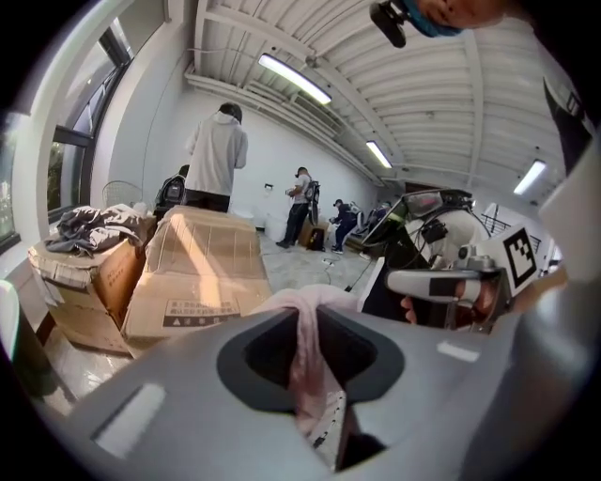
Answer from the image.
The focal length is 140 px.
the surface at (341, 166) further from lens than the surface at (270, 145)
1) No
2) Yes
2) Yes
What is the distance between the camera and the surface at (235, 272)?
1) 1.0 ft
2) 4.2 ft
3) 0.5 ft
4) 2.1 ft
4) 2.1 ft
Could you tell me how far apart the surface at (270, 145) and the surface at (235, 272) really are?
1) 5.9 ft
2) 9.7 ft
2) 9.7 ft
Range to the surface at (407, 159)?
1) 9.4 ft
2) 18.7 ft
1) 9.4 ft
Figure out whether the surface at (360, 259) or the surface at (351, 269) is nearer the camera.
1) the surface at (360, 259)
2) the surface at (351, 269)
2) the surface at (351, 269)
